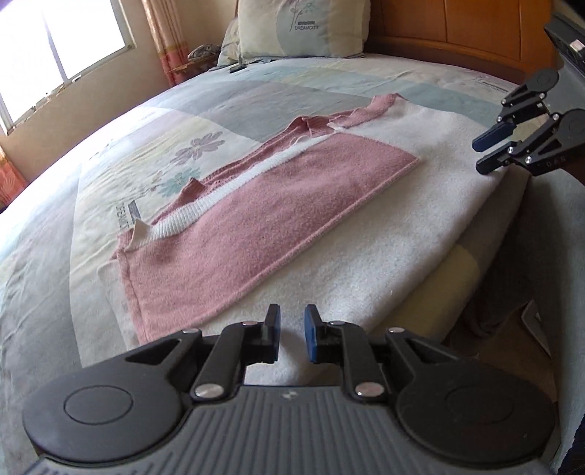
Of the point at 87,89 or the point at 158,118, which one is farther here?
the point at 87,89

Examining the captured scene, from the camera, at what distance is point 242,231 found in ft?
0.808

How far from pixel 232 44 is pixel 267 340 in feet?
5.514

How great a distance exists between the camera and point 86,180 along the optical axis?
0.534 meters

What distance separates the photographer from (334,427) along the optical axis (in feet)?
0.166

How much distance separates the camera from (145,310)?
0.652ft

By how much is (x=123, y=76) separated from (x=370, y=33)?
2.086 m

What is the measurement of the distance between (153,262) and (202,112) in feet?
1.751

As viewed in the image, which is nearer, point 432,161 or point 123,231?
point 432,161

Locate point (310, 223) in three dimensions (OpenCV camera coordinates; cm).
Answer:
(1.9, -2.2, 23.3)

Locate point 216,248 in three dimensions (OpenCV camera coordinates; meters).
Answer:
(-0.065, 0.000, 0.242)

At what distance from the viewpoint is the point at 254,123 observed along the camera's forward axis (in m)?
0.473

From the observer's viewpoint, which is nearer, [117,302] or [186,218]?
[117,302]

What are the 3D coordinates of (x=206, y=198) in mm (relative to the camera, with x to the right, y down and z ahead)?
(-96, -59, 307)

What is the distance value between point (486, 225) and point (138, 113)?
1272 millimetres

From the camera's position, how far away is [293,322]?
0.168 metres

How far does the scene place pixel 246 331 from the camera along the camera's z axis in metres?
0.097

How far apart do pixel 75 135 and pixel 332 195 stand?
2541mm

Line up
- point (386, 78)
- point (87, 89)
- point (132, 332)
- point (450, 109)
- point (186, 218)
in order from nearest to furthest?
point (132, 332) < point (186, 218) < point (450, 109) < point (386, 78) < point (87, 89)

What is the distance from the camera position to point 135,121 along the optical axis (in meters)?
0.828

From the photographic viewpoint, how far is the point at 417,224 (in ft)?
0.687

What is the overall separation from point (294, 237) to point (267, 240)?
2.4 cm

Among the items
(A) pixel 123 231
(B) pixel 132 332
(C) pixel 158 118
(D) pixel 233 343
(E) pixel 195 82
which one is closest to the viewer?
(D) pixel 233 343
